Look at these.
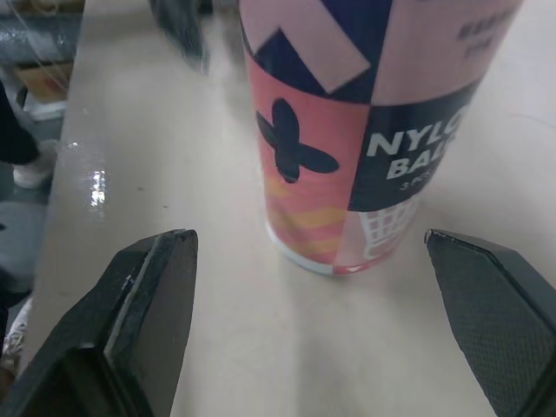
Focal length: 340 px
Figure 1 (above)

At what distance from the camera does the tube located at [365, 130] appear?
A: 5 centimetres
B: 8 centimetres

B

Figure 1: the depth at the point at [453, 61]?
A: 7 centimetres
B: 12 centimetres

A

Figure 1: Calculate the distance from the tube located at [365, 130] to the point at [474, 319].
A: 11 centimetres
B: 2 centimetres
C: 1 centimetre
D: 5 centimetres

D

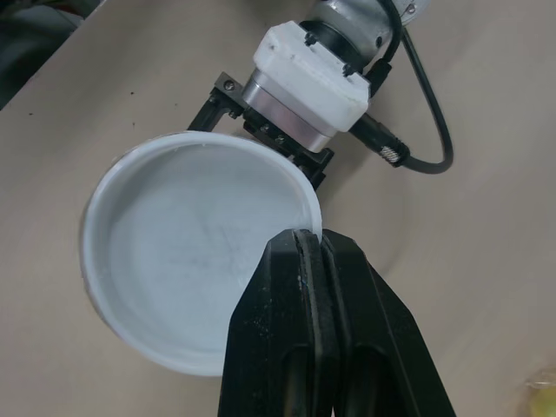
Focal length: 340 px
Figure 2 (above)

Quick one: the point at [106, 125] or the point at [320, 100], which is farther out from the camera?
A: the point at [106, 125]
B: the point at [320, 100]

A

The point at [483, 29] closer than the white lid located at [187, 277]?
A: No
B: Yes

A

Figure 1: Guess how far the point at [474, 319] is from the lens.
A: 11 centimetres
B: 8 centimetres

B

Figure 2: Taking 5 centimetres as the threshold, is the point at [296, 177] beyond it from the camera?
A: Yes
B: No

A

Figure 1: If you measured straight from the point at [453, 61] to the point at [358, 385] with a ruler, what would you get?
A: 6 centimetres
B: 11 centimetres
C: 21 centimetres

B

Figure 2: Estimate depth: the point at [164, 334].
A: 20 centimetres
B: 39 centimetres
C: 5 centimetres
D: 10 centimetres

D

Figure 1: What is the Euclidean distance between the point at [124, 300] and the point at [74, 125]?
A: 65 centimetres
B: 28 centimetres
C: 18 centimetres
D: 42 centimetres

C

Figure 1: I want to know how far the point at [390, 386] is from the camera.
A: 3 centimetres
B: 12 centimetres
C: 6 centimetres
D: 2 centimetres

B

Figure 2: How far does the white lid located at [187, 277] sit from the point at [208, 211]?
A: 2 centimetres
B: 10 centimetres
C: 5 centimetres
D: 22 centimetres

A

